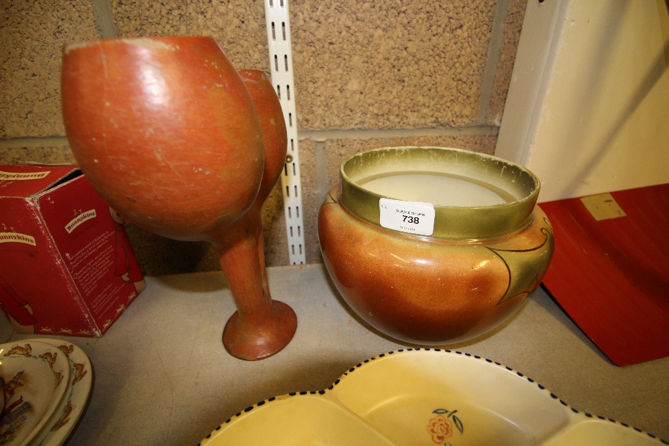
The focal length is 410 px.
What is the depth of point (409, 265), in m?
0.35
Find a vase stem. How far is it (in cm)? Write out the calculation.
Location: (251, 293)
Endpoints: (237, 221), (264, 356)
Span in pixels = √((264 - 237)² + (356 - 221)²) = 138 px
Actual span ≈ 15.5 cm
Distance = focal length × actual span / span in pixels = 410 × 15.5 / 138 = 46.1 cm
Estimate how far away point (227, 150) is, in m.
0.28
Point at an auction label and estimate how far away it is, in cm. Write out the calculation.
Location: (407, 216)
Endpoints: (378, 210), (433, 222)
Span in pixels = √((433 - 378)² + (222 - 210)²) = 56 px
Actual span ≈ 4.9 cm
Distance = focal length × actual span / span in pixels = 410 × 4.9 / 56 = 35.9 cm
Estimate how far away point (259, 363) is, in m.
0.46
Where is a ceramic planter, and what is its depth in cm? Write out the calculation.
Location: (437, 251)
Endpoints: (318, 231), (551, 251)
Span in pixels = √((551 - 318)² + (251 - 231)²) = 234 px
Actual span ≈ 21.1 cm
Distance = focal length × actual span / span in pixels = 410 × 21.1 / 234 = 37.0 cm
